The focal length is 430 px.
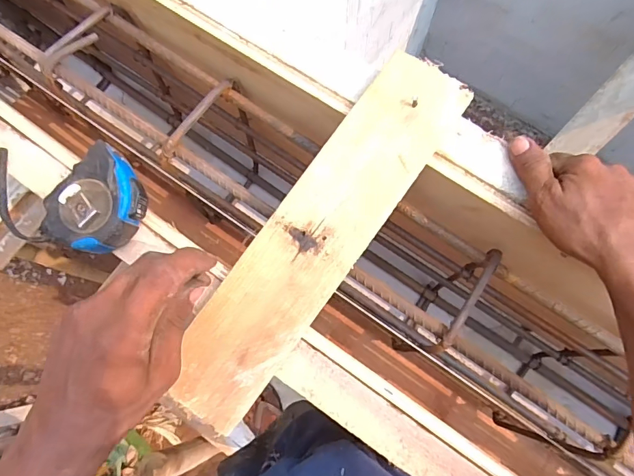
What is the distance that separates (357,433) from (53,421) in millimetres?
206

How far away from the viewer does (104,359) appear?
0.21 metres

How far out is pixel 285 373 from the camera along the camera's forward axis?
33.9 cm

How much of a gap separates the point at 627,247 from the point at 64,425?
1.160 feet

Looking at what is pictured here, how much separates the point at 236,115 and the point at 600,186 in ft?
1.26

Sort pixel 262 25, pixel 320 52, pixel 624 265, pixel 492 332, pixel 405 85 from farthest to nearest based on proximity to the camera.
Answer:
pixel 320 52
pixel 262 25
pixel 492 332
pixel 405 85
pixel 624 265

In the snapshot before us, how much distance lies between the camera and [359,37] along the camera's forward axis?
2.37 metres

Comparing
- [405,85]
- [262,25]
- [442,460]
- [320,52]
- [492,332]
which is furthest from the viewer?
[320,52]

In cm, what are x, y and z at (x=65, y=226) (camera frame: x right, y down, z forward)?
(-19.4, -0.9, 33.1)

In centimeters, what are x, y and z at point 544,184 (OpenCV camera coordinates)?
(17.1, -4.0, 32.2)

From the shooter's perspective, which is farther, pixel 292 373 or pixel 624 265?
pixel 292 373

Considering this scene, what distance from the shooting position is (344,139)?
0.35m

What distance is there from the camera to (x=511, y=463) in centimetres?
59.2

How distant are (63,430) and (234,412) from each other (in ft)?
0.41

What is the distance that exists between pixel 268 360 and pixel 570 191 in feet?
0.84

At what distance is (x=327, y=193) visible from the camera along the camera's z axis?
346mm

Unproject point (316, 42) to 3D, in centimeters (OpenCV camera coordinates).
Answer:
(-0.2, -87.5, 191.8)

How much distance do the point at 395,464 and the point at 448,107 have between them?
28.5cm

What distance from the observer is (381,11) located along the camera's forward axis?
2434mm

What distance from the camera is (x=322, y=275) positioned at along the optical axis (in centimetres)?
33.6

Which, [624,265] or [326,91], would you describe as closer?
[624,265]

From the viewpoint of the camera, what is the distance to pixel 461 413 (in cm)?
60.4

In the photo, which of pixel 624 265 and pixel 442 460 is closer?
pixel 624 265
